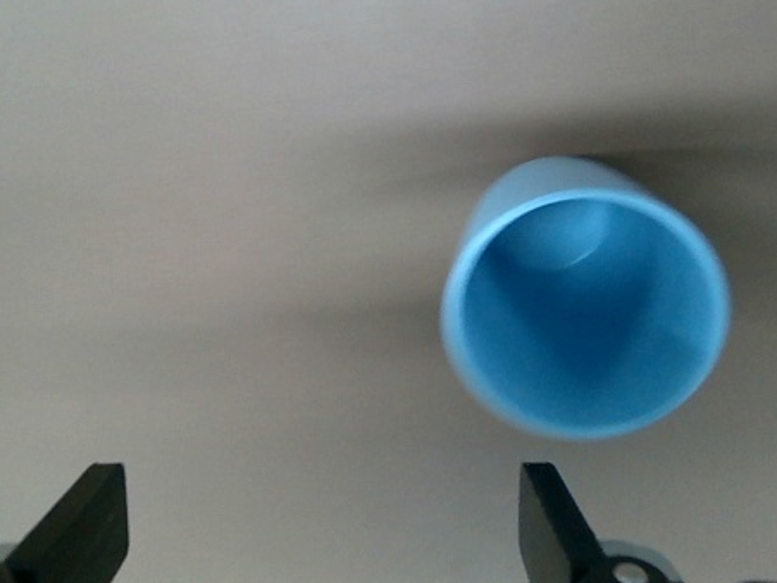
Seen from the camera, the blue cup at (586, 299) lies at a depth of 26.7 cm.
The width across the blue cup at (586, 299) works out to 8.6 cm.
